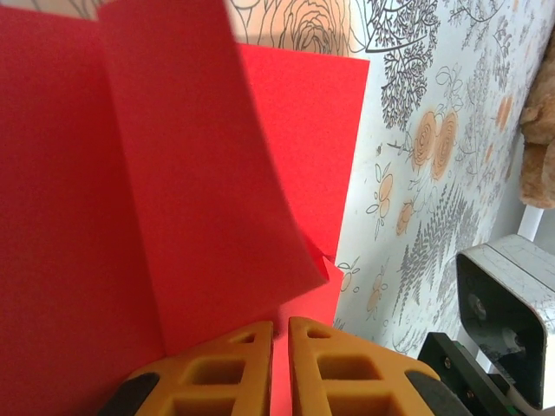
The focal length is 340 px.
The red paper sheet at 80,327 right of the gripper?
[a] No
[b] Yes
a
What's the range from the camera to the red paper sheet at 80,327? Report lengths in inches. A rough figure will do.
2 in
